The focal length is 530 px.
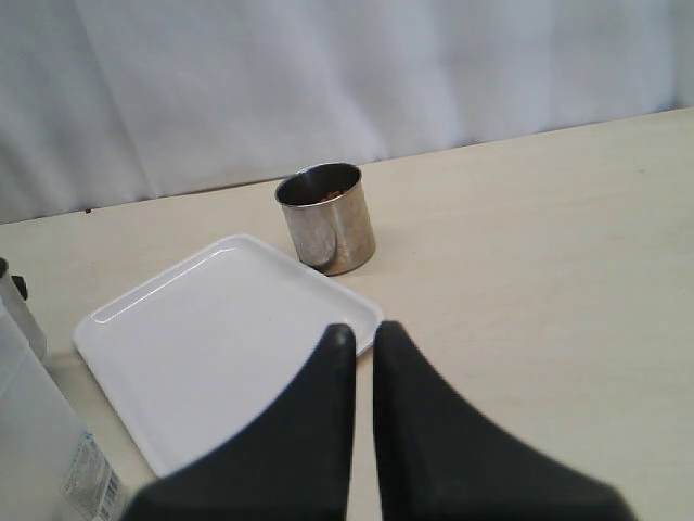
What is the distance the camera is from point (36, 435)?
265 mm

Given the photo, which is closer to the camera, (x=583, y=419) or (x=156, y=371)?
(x=583, y=419)

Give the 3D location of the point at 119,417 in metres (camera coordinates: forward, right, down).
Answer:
(0.390, -0.164, 0.128)

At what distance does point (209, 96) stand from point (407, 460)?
0.670 m

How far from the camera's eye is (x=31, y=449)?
0.262m

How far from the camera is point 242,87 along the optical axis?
0.665m

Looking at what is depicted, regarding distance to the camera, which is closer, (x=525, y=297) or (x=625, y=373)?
(x=625, y=373)

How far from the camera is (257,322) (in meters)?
0.461

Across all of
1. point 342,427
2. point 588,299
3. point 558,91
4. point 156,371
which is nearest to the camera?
point 342,427

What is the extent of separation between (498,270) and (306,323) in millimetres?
166

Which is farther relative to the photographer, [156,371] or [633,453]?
[156,371]

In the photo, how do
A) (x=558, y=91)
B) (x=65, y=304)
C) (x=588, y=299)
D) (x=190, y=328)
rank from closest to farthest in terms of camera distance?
(x=588, y=299) < (x=190, y=328) < (x=65, y=304) < (x=558, y=91)

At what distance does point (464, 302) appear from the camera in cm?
42.2

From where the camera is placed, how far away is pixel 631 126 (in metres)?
0.618

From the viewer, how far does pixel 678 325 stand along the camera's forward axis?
0.356 metres

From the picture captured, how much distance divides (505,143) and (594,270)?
0.277 metres

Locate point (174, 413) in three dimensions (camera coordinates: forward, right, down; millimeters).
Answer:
(393, -126, 126)

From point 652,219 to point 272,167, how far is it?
1.498 feet

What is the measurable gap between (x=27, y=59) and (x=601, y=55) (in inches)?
26.96

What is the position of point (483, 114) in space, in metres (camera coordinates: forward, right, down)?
(0.659, 0.168, -0.155)

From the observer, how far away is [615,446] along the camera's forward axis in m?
0.295

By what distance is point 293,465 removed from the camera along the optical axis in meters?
0.063

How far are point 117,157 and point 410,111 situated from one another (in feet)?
1.325
